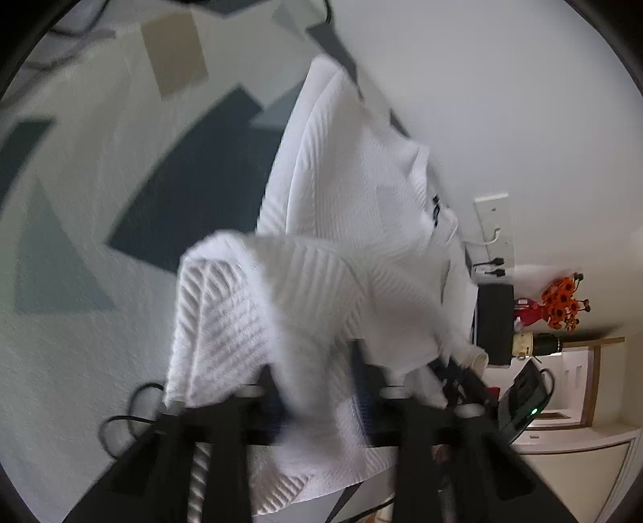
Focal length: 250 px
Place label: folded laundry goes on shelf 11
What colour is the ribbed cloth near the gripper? White
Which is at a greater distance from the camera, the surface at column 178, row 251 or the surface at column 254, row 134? The surface at column 254, row 134.
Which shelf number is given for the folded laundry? The folded laundry goes on shelf 11.
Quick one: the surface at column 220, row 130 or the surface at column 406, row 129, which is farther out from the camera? The surface at column 406, row 129.
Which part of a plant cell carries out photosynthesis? The chloroplast
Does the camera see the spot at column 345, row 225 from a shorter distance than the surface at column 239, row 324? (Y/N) N.
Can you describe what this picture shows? A black gripper is over a crumpled piece of textured fabric on a surface with a geometric pattern, with a wall outlet, flowers and some electronics off to the side.
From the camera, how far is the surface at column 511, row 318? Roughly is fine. 61 cm.
